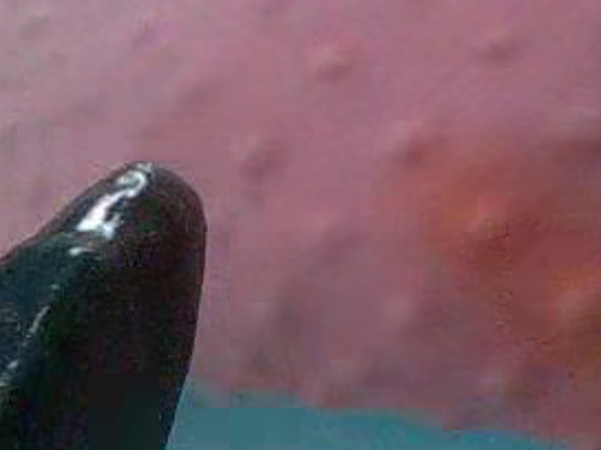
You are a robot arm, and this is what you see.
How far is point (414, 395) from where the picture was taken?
14.3 cm.
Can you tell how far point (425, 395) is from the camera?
14.2 cm.
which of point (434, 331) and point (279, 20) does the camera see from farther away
Point (279, 20).
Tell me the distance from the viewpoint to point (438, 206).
13.8 cm.
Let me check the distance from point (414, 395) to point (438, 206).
3.1 cm.
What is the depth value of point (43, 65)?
21.8 cm.
